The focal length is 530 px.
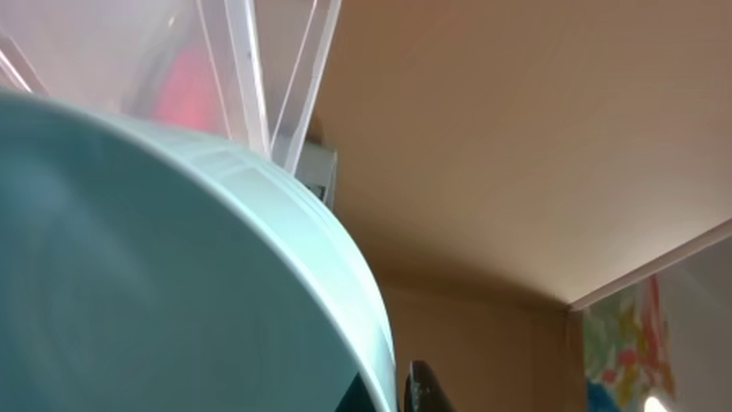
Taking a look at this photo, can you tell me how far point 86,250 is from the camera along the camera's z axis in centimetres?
12.5

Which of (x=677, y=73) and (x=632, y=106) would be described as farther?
(x=632, y=106)

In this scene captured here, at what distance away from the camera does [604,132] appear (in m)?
0.663

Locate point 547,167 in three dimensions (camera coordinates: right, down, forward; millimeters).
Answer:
(266, -56, 752)

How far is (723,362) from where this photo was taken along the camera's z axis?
209.6cm

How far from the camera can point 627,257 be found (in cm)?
93.7

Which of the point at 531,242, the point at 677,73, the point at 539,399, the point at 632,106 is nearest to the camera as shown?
the point at 677,73

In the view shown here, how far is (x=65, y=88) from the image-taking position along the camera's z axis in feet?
0.794

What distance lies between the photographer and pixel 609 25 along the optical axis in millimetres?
520

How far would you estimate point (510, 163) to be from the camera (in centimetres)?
76.2

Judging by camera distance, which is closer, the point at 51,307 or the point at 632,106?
the point at 51,307

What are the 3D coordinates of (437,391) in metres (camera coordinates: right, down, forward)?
(0.011, 0.028, 0.078)

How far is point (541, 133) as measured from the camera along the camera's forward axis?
691mm

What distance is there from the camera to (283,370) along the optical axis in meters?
0.122

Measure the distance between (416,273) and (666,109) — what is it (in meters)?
0.669

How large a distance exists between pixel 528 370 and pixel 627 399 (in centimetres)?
133.5

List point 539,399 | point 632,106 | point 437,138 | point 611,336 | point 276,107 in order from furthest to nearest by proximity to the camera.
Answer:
1. point 611,336
2. point 539,399
3. point 437,138
4. point 632,106
5. point 276,107

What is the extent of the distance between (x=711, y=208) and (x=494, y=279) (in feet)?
1.531

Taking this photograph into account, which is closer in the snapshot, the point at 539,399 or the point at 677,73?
the point at 677,73

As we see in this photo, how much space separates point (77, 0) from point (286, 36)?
12.6 cm

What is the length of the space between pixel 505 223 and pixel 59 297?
0.847 meters

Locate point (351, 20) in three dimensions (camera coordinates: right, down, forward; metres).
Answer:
(-0.015, -0.208, 0.588)

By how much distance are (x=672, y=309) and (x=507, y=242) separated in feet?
5.825
